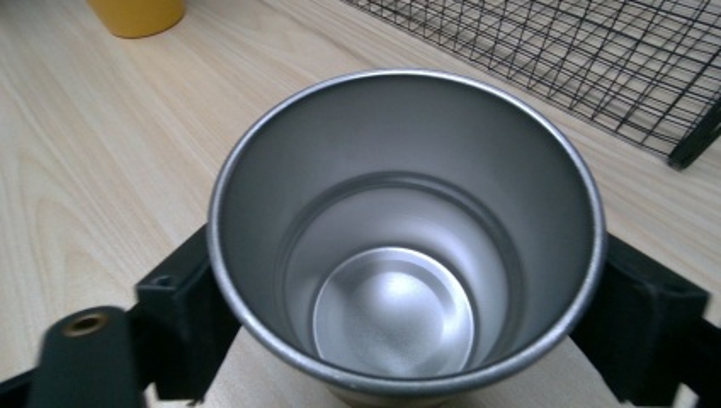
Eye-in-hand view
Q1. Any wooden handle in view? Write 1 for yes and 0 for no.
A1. 0

Q2. How far are the steel cup at pixel (407, 237) and pixel (565, 237) from each other (centimetres)? Number only.
A2. 5.3

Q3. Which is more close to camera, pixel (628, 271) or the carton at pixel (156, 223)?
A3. No carton in view.

